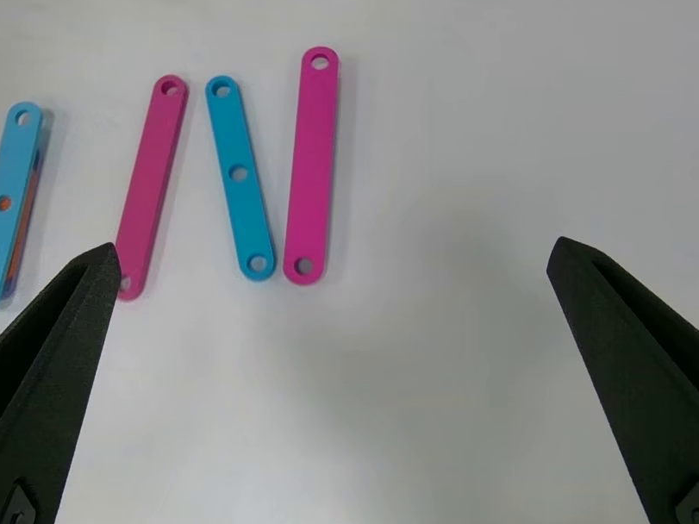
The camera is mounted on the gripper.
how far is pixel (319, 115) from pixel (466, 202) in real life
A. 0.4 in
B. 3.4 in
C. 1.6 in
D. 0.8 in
B

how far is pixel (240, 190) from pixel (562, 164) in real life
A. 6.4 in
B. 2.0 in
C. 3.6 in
A

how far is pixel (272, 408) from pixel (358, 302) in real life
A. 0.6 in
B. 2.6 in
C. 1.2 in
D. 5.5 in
B

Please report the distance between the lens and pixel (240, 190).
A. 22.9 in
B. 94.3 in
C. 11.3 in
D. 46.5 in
C

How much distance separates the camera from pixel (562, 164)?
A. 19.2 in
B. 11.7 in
B

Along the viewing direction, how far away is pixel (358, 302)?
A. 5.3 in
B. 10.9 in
B

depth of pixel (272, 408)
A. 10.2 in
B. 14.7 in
A

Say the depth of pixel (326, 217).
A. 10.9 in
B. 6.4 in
A

